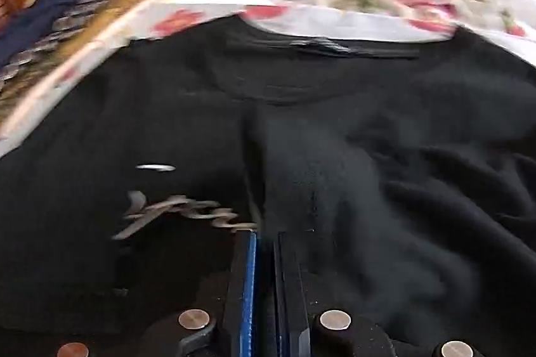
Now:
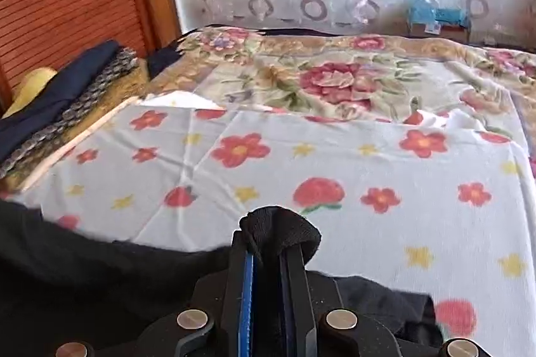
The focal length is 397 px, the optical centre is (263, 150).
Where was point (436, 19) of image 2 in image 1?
out of view
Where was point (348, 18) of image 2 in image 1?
out of view
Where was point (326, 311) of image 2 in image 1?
on the gripper
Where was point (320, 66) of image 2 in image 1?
out of view
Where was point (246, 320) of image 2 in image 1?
on the gripper
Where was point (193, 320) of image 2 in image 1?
on the gripper
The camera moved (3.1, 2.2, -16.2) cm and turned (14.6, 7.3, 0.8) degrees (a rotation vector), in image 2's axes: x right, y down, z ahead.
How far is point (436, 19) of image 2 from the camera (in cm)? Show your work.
Match in image 1: out of view, so can't triangulate
Estimated depth ≈ 171.7 cm
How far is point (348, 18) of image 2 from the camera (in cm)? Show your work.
Match in image 1: out of view, so can't triangulate
Estimated depth ≈ 205.5 cm
